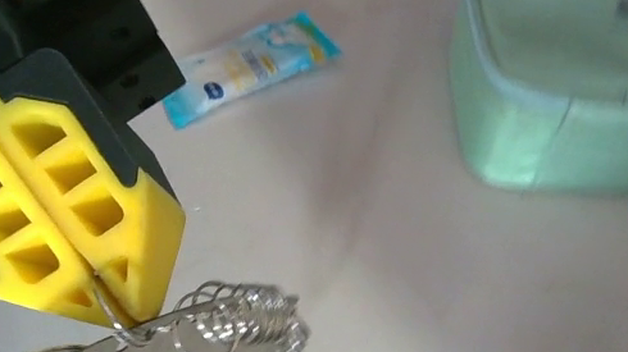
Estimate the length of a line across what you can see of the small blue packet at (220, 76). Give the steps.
Real span: about 17.2 cm
Opposite edges: (164, 101), (321, 31)
Span in pixels = sqrt((321 - 164)^2 + (101 - 31)^2) = 172 px
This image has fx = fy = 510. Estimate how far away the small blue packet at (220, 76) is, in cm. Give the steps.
Depth = focal length * real span / span in pixels = 510 * 17.2 / 172 = 51.0 cm
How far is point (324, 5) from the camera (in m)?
0.562
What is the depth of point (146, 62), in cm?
16.8
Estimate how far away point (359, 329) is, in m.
0.333
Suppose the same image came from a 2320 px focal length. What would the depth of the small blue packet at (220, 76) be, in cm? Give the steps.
Depth = focal length * real span / span in pixels = 2320 * 17.2 / 172 = 232.0 cm
